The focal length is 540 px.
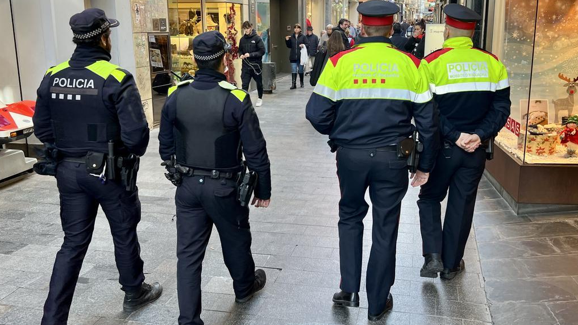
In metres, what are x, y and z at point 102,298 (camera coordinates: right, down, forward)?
(-1.37, 1.00, 4.04)

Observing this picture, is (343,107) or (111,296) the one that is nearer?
(343,107)

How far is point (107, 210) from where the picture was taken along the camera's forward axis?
356 cm

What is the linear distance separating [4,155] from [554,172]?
642 centimetres

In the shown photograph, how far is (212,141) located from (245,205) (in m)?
0.45

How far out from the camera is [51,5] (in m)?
7.69

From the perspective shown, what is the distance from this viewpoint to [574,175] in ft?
18.1

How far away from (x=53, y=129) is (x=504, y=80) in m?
3.20

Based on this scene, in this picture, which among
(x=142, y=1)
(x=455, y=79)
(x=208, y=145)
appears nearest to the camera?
(x=208, y=145)

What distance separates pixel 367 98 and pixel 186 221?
4.46 ft

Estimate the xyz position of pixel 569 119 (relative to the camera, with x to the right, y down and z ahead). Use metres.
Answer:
(3.43, -0.52, 6.46)

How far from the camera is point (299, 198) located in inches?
250

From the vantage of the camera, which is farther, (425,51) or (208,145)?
(425,51)

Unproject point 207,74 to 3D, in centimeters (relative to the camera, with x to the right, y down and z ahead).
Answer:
(-49, -53, 323)

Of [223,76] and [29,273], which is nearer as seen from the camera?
[223,76]

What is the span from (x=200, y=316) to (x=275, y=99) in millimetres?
11038

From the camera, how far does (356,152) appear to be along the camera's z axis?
341 cm

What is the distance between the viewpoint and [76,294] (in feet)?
13.5

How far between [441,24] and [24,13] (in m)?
7.42

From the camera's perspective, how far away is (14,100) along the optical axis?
26.6 feet

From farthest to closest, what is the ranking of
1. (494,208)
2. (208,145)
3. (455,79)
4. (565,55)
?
1. (565,55)
2. (494,208)
3. (455,79)
4. (208,145)

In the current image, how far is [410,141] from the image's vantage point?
3.35m

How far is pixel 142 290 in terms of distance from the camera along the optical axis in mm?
3880
